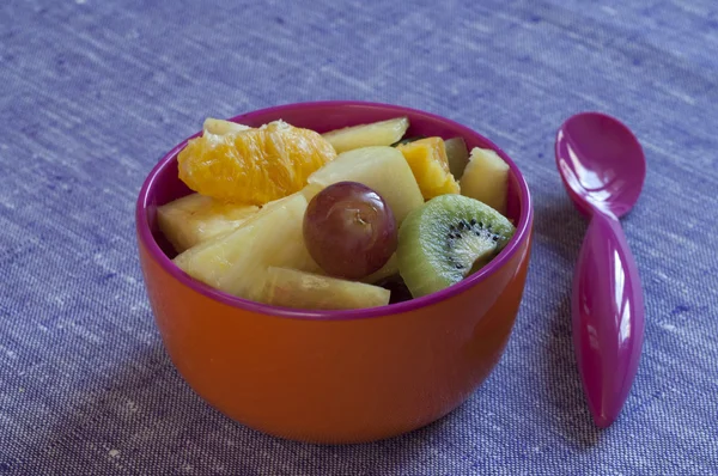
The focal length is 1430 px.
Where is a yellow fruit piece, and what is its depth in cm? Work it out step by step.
Pixel: (253, 162)
Edge pixels: (180, 170), (335, 153)
Apparent size = √((335 − 180)² + (170 − 153)²) = 156 px
Real size ≈ 4.4 cm
Depth = focal length × real size ÷ apparent size = 1430 × 4.4 ÷ 156 = 40.3 cm
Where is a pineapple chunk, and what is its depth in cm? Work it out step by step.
Pixel: (253, 250)
Edge pixels: (194, 278), (302, 224)
Apparent size = √((302 − 194)² + (278 − 224)²) = 121 px
Real size ≈ 3.2 cm
Depth = focal length × real size ÷ apparent size = 1430 × 3.2 ÷ 121 = 37.8 cm
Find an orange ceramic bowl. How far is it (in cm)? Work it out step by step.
Pixel: (334, 346)
Edge pixels: (158, 321), (513, 317)
Apparent size = √((513 − 158)² + (321 − 317)²) = 355 px
Real size ≈ 9.4 cm
Depth = focal length × real size ÷ apparent size = 1430 × 9.4 ÷ 355 = 37.9 cm
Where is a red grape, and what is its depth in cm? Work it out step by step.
Pixel: (350, 230)
Edge pixels: (327, 187), (372, 272)
Apparent size = √((372 − 327)² + (272 − 187)²) = 96 px
Real size ≈ 2.5 cm
Depth = focal length × real size ÷ apparent size = 1430 × 2.5 ÷ 96 = 37.2 cm
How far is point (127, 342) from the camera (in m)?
0.441
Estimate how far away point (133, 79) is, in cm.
58.2
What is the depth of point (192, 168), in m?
0.400
